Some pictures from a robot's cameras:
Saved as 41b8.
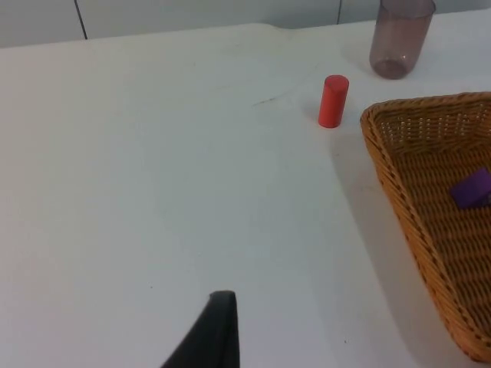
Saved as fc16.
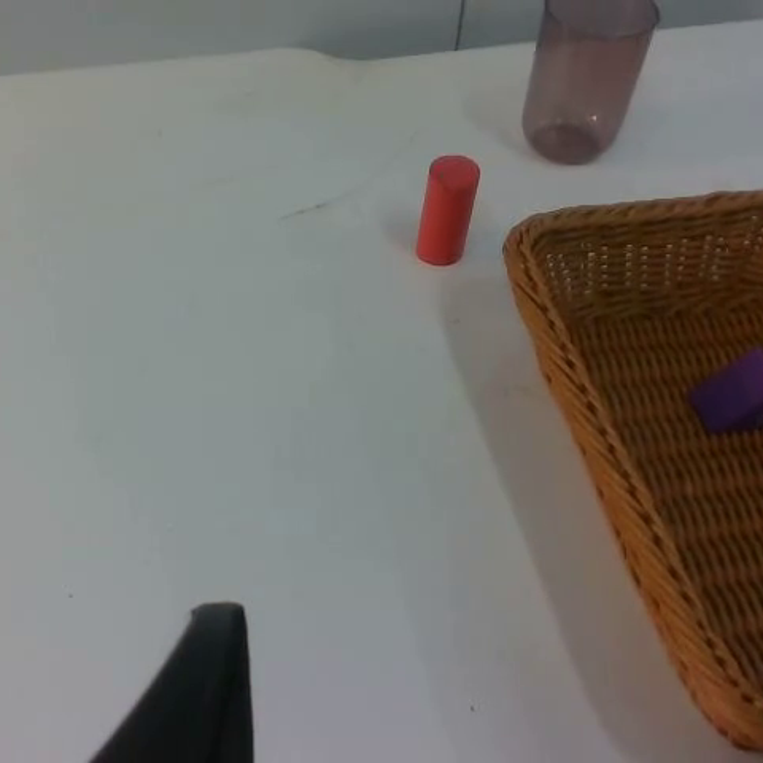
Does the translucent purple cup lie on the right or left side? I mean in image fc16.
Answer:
right
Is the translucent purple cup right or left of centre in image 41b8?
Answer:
right
